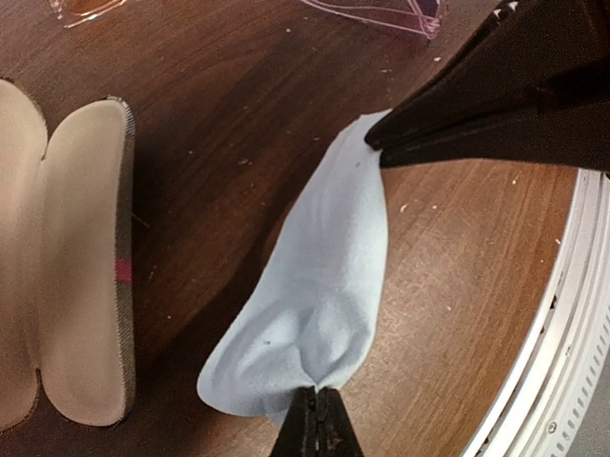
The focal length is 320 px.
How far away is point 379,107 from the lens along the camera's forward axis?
199 millimetres

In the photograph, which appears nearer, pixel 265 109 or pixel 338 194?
pixel 338 194

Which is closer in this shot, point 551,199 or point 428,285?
point 428,285

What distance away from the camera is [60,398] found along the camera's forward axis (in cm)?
10.4

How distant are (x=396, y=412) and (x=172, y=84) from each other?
23.4cm

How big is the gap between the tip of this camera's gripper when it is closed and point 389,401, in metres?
0.087

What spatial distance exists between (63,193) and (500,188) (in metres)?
0.277

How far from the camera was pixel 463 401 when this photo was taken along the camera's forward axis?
17.0cm

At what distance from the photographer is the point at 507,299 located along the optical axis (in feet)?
0.633

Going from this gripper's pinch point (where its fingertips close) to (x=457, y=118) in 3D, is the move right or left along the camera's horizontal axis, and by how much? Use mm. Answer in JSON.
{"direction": "right", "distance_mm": 38}

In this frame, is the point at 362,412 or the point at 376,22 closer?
the point at 362,412

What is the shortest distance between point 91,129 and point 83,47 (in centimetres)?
10.1

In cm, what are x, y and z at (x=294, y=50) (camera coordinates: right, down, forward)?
(-1.3, -12.8, 19.3)

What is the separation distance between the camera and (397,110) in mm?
97

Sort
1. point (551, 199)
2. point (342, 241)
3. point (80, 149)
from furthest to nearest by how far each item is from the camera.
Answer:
1. point (551, 199)
2. point (80, 149)
3. point (342, 241)

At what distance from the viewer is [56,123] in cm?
14.5

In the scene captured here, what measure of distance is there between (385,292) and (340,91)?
0.424 ft

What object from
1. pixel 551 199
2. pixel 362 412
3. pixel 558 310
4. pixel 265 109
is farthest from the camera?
pixel 551 199

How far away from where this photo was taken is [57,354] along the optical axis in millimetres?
107

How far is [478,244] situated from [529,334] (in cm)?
8.3

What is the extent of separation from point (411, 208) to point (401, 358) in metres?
0.088

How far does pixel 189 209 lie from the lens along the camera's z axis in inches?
6.16

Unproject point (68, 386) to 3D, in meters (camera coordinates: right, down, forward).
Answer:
(-0.110, 0.066, 0.104)

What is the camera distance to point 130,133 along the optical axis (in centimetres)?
12.7

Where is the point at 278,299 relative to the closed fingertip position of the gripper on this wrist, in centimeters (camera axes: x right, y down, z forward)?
(-1.3, -3.3, 1.2)

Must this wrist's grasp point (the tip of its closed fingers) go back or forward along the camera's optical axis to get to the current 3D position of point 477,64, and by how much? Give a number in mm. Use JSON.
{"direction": "back", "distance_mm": 27}

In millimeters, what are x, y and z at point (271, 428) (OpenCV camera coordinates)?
(-22, 97, 143)
